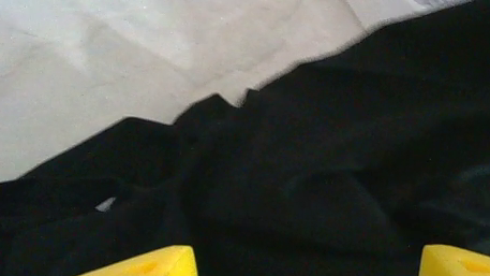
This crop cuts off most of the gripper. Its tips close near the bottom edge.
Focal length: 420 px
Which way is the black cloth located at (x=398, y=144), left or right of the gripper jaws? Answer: Right.
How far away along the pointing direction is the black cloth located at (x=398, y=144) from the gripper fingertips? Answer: About 5.8 centimetres.
